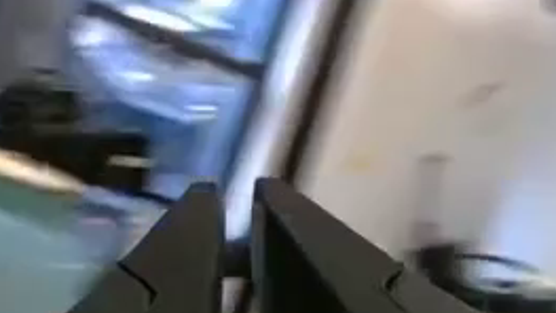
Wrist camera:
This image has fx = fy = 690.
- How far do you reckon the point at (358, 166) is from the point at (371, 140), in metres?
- ~0.1 m
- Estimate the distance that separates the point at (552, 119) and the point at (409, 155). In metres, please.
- ~0.6 m
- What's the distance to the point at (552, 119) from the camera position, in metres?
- ~2.8 m
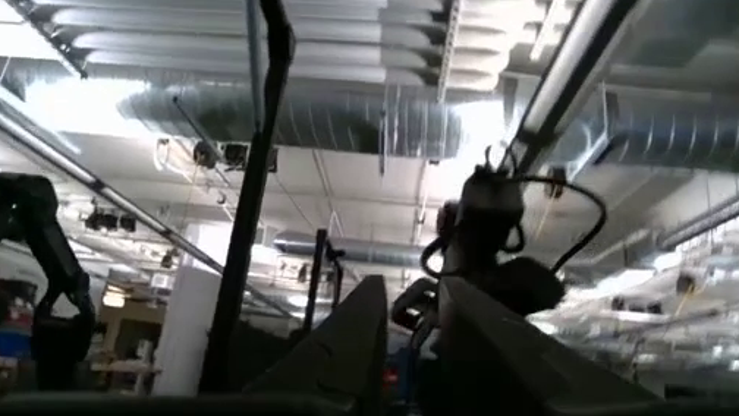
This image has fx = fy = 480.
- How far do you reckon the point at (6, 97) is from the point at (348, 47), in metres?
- ~2.4 m
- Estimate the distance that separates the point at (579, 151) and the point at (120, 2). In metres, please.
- ~2.5 m
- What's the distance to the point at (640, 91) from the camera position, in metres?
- ~2.5 m
